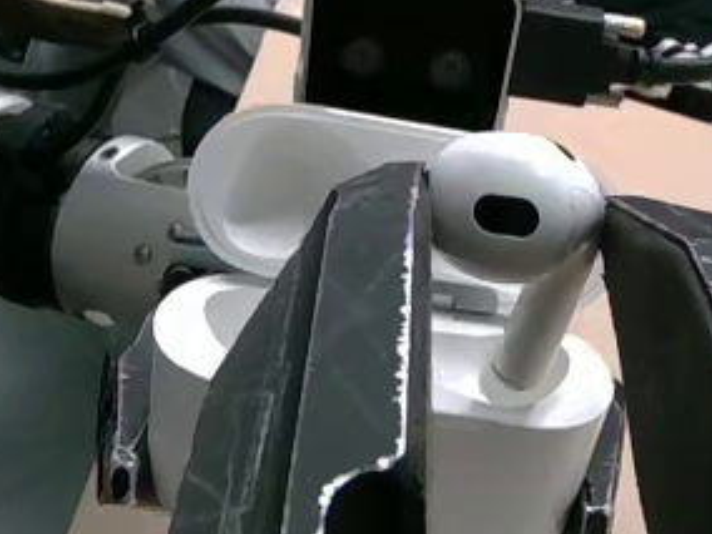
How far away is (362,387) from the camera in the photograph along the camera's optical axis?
0.215 feet

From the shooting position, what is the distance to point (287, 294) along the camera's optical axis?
75mm

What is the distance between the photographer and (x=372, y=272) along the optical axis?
0.076m

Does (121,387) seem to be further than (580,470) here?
Yes

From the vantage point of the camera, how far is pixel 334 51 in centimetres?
19.2

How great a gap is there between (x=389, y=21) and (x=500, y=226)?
96mm

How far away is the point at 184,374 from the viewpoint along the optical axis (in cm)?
11.8

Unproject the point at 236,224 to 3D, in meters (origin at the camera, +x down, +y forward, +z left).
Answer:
(-0.006, 0.131, 0.015)

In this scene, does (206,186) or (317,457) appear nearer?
(317,457)

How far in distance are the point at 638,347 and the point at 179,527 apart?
4.6cm

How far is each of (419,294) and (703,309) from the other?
0.021 m

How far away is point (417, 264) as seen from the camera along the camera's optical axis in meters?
0.077

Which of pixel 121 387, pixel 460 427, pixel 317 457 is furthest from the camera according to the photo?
pixel 121 387

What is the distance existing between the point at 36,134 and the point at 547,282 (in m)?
0.222

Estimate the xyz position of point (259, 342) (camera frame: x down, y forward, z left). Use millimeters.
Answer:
(5, 72, 7)

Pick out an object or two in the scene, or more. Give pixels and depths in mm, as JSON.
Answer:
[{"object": "earbuds", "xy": [515, 214], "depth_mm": 102}]

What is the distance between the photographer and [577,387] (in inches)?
4.70

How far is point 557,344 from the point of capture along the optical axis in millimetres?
118
